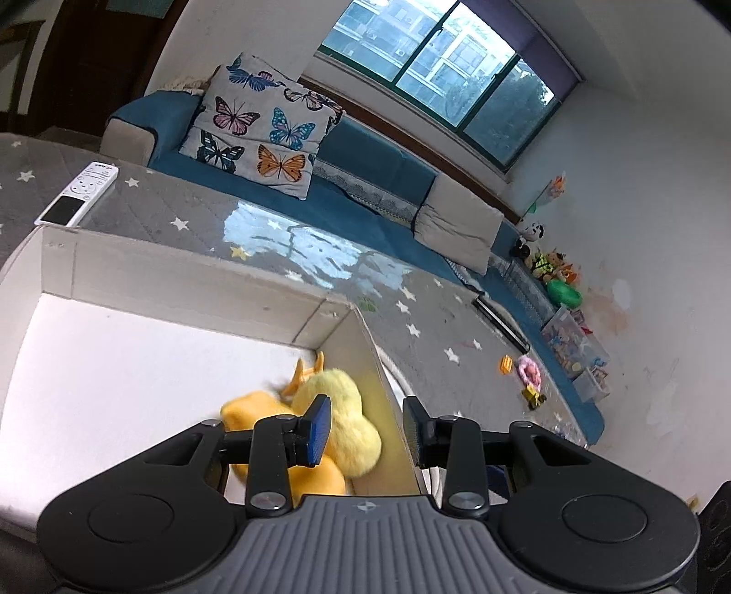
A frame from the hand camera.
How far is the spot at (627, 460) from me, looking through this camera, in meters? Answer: 1.46
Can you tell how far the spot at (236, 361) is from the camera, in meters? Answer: 0.27
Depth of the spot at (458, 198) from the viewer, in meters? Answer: 1.93
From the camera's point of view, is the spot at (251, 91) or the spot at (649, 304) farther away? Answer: spot at (649, 304)
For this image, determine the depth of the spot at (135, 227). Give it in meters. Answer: 0.30
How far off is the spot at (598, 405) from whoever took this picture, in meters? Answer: 1.73
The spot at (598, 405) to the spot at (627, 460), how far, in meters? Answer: 0.43
